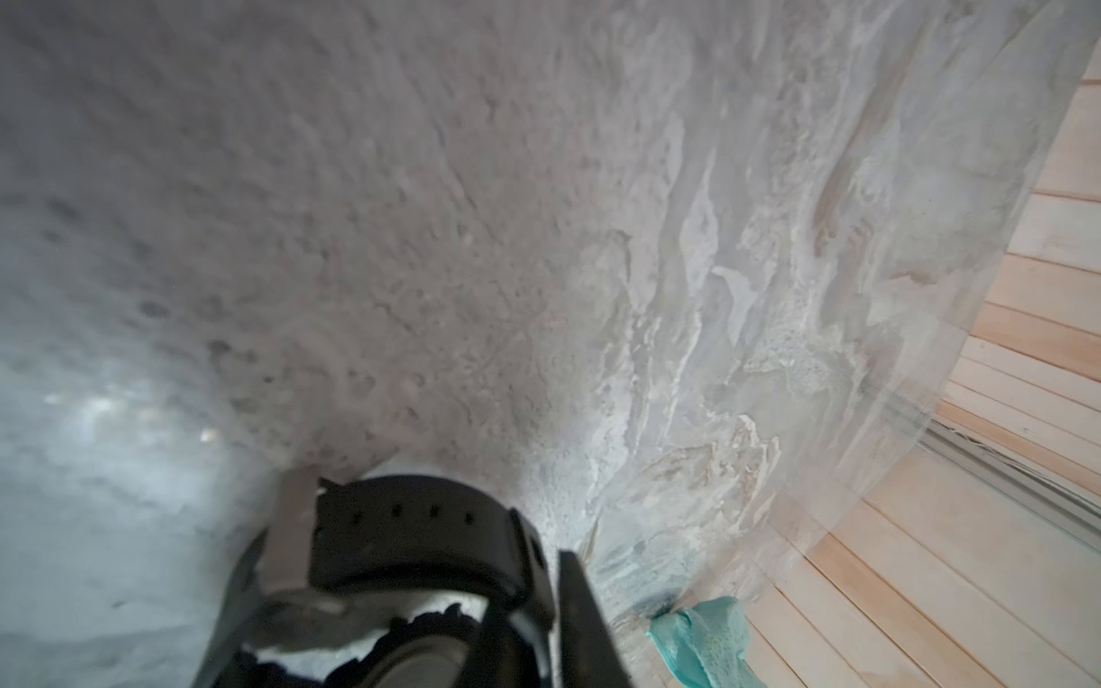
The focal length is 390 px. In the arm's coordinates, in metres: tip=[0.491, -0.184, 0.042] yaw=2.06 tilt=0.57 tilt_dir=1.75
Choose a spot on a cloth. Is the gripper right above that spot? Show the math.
Cloth: at (701, 636)
Going straight down, the gripper lands at: (505, 507)
Gap right in the image ≈ 0.129 m
Gap up in the image ≈ -0.216 m
Image right, in the arm's axes = (cos(yaw), sin(yaw)) = (cos(2.06), sin(2.06)) = (-0.470, 0.883)
Image up, in the arm's axes = (-sin(yaw), cos(yaw)) = (-0.883, -0.470)
Move = gap right × image right + gap up × image up = 0.129 × (-0.470, 0.883) + (-0.216) × (-0.883, -0.470) = (0.130, 0.215) m
Target = tip + move = (0.491, -0.184) + (0.130, 0.215) = (0.621, 0.031) m
Distance to move = √(0.130² + 0.215²) = 0.251 m
Lined up (within 0.02 m)? 0.251 ≥ 0.02, so no
